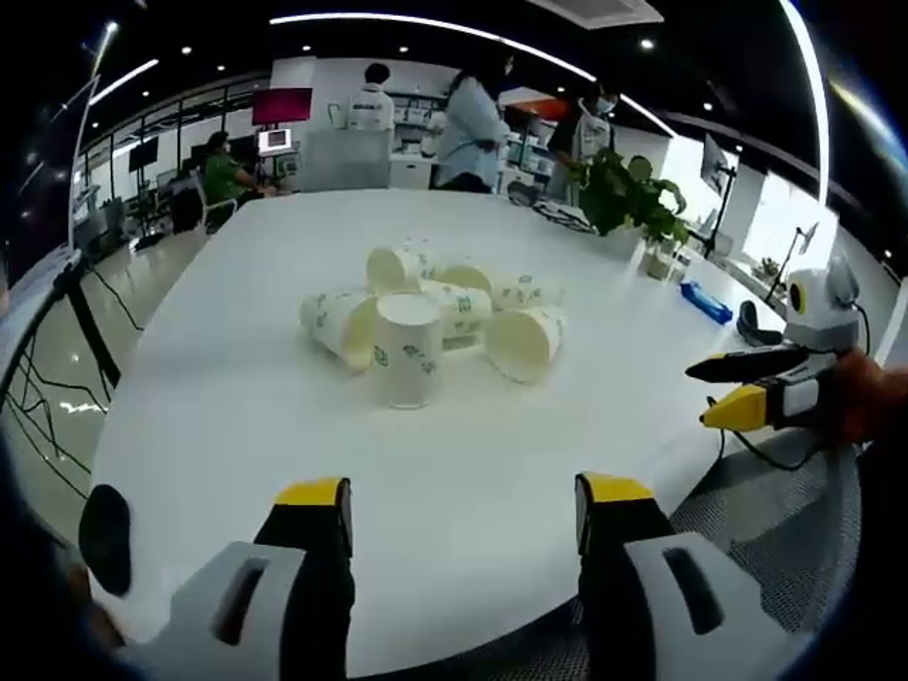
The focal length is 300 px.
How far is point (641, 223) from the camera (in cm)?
69.1
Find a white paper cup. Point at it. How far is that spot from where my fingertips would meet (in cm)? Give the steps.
Where the fingertips would meet: at (455, 457), depth ≈ 12.4 cm
White paper cup: at (464, 308), depth ≈ 31.0 cm
Ahead = object depth - fingertip depth = 31.0 - 12.4 = 18.6 cm
Right of the fingertips ≈ 0.6 cm
Down from the fingertips ≈ -8.5 cm
Straight-line distance = √(ahead² + right² + down²) = √(18.6² + 0.6² + (-8.5)²) = 20.5 cm
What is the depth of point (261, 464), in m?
0.185
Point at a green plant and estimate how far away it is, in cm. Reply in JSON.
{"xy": [619, 197], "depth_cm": 64.2}
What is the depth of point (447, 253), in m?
0.556
